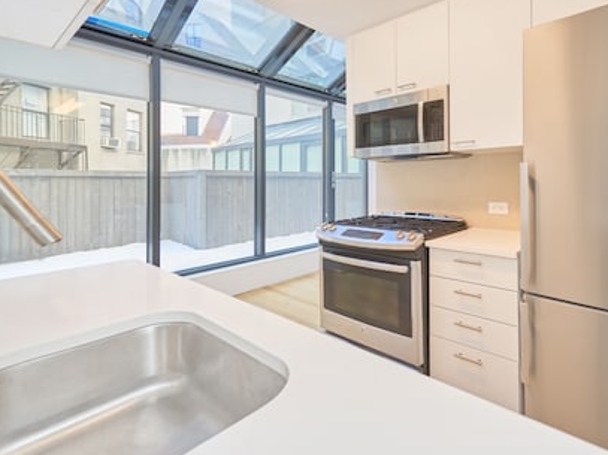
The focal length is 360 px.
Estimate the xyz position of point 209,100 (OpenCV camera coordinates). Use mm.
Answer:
(-821, -1192, 3464)

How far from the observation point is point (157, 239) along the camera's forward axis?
3.29 meters

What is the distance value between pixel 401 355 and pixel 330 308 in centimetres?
60

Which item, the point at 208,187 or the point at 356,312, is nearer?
the point at 356,312

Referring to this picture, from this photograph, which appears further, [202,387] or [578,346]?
[578,346]

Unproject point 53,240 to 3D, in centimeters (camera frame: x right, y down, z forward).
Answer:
(-34, 1, 59)

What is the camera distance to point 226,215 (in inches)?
150

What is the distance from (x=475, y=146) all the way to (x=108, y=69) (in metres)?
2.71

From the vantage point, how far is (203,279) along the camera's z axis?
354 cm

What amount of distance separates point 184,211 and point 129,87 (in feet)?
3.58

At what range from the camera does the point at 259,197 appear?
393 cm

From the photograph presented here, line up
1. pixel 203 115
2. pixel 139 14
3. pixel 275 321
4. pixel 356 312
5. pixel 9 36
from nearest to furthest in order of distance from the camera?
pixel 275 321 < pixel 9 36 < pixel 356 312 < pixel 139 14 < pixel 203 115

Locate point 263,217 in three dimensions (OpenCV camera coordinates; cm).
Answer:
(-37, -13, 398)

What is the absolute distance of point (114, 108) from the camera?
118 inches

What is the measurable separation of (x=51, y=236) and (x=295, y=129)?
3.90 metres

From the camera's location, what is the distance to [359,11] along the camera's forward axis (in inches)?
88.6

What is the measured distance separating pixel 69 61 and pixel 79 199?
3.11 feet

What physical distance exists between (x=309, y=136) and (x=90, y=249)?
245 cm

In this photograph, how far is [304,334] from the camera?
0.84 m

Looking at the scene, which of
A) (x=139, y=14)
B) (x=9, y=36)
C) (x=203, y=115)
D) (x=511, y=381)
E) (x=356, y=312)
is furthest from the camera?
(x=203, y=115)

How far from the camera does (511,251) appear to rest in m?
1.59

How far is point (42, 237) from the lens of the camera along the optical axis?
1.93 feet

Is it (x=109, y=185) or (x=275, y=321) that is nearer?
(x=275, y=321)
